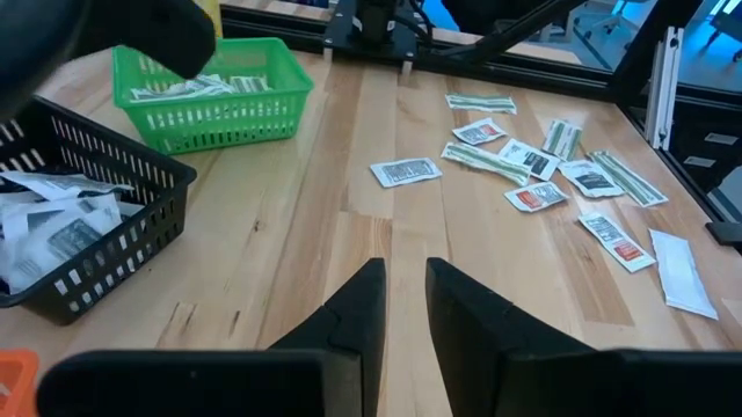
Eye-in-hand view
Prompt: Need depth of the white printed packet at (617, 242) from the camera. No need to be exact.
Response: 328 mm

Prompt: The orange bin at (19, 360), relative to the gripper: left side or right side?
Response: Left

Prompt: In the image seen by the wrist camera, must the arm shift upward or downward to aim at the orange bin at (19, 360)?
Response: Down

Prompt: My hand camera: how far up or down to the green bin at (187, 125) from my aim? No need to be exact.
Response: Up 17 mm

